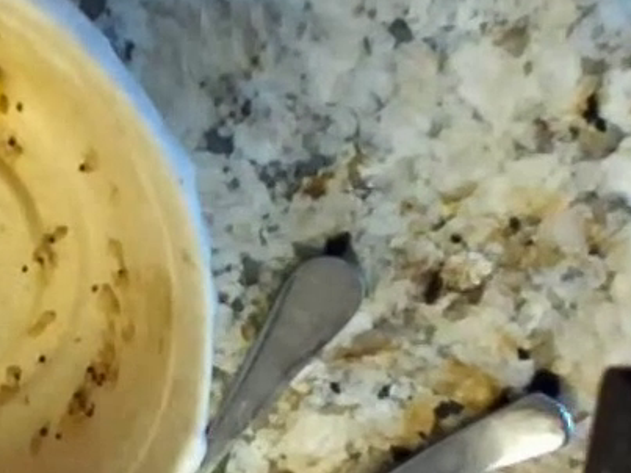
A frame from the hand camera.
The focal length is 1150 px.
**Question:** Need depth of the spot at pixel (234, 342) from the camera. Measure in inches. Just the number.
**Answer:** 13.5

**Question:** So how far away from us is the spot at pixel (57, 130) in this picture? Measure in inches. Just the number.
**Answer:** 12.6

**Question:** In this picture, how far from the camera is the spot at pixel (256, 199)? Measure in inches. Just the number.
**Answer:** 13.0

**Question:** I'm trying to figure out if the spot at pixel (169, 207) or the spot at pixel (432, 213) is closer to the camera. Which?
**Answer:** spot at pixel (169, 207)

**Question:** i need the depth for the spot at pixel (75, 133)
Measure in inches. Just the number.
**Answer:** 12.4

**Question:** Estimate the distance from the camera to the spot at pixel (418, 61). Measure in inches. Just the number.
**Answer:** 12.6

